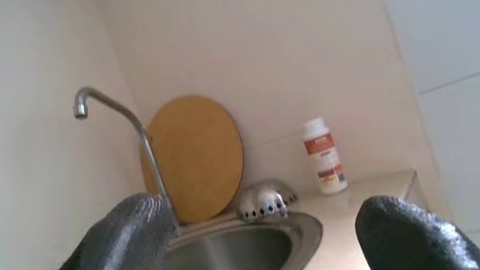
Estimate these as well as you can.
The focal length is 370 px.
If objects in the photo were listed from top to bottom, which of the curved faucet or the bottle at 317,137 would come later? the bottle
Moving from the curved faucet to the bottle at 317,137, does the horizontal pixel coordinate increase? yes
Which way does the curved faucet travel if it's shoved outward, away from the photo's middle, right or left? left
